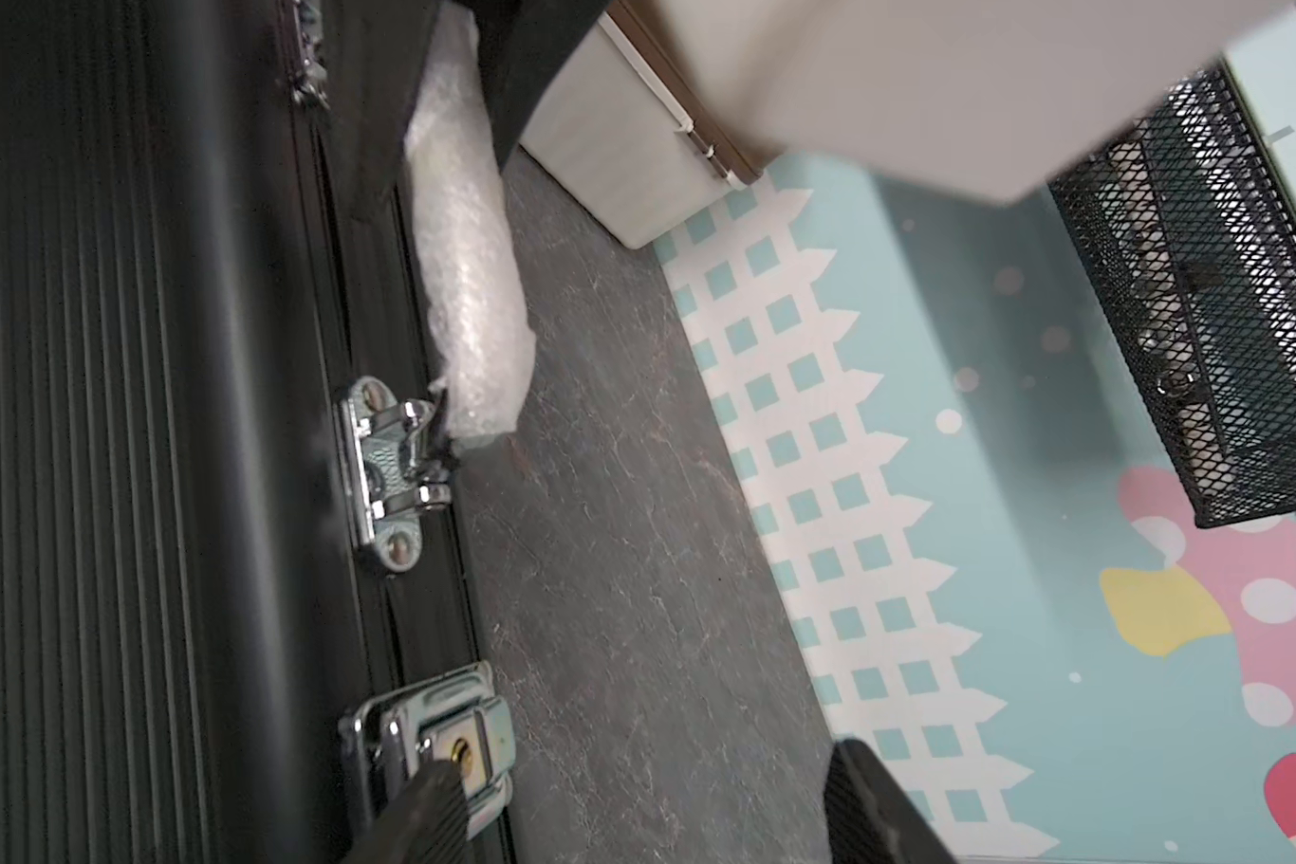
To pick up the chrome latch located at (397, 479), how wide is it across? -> 0.018 metres
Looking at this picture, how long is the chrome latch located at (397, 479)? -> 0.034 metres
